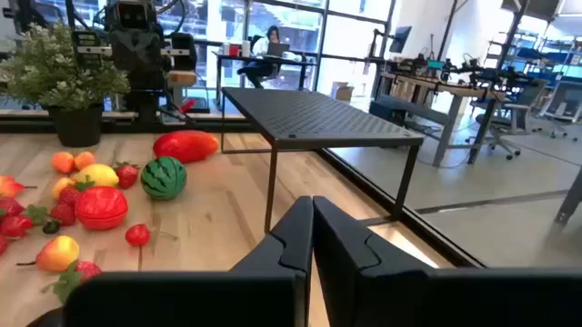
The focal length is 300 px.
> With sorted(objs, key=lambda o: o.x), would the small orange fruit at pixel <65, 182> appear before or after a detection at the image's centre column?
before
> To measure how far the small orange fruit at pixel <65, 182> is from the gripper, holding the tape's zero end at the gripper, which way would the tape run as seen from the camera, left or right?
left
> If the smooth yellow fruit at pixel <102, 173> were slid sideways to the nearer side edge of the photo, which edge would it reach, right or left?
left
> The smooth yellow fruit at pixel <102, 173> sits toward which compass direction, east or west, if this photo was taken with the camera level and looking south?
east
